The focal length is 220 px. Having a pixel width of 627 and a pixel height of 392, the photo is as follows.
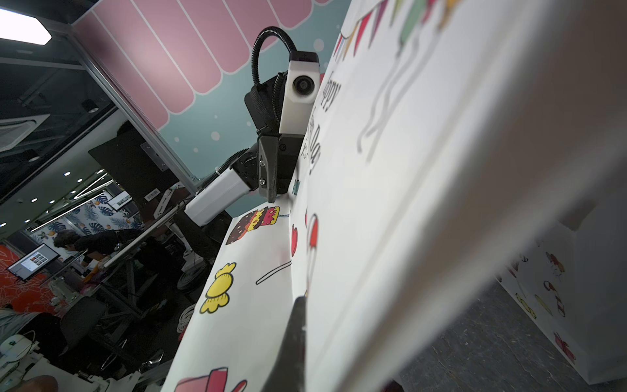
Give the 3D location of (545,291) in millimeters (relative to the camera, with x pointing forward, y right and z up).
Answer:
(289, 313, -126)

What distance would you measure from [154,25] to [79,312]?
234.5 centimetres

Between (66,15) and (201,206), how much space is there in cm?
65.5

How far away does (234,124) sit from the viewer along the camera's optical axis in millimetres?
702

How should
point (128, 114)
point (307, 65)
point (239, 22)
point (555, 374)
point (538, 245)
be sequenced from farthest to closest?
1. point (128, 114)
2. point (239, 22)
3. point (555, 374)
4. point (538, 245)
5. point (307, 65)

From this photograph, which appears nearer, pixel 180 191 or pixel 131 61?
pixel 131 61

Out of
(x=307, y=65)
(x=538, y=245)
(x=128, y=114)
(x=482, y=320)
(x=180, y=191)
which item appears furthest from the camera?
(x=180, y=191)

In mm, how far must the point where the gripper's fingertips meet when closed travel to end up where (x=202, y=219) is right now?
407

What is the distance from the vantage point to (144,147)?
2.623 feet

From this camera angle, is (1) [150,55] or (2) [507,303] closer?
(2) [507,303]

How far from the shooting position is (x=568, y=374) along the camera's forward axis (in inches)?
12.17

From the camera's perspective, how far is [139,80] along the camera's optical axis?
643mm

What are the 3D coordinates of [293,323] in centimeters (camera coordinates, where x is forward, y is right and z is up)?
(7.7, -0.6, -4.4)

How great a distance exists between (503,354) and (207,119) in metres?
0.854

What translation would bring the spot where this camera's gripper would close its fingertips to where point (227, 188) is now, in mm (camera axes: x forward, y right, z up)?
(314, -152, 52)

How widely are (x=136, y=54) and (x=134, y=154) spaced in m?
0.318

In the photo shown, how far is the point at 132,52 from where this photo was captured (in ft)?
2.027

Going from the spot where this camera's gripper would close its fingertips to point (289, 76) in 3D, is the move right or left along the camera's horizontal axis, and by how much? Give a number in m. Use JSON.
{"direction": "left", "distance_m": 0.019}

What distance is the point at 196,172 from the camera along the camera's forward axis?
0.753 m

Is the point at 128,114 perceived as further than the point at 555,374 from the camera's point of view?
Yes

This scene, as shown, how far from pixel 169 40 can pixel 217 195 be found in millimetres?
494

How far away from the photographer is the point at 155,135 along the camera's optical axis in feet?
2.283

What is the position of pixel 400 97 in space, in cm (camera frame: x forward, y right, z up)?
(5.0, 2.1, 1.9)

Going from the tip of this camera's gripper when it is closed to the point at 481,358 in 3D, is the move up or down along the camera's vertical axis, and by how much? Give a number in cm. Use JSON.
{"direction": "down", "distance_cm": 21.4}

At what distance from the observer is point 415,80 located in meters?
0.047

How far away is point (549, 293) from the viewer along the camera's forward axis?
281 millimetres

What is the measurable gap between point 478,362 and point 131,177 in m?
1.041
